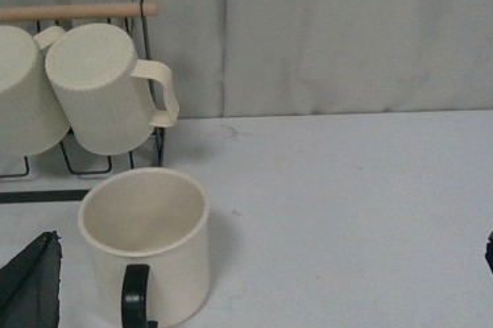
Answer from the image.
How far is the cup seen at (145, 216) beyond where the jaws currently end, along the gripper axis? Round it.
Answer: 26 cm
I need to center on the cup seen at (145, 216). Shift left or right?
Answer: left
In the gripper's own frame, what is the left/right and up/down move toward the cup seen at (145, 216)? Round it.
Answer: left by 6 cm / down by 22 cm
